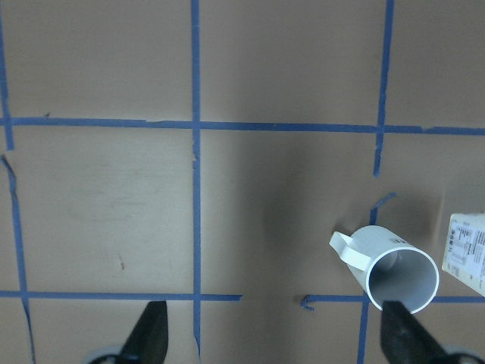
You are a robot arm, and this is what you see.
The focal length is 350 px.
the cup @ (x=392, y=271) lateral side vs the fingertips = right
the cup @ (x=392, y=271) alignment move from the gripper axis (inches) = 7.4 right, then 3.8 down
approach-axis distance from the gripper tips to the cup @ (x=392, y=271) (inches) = 12.2
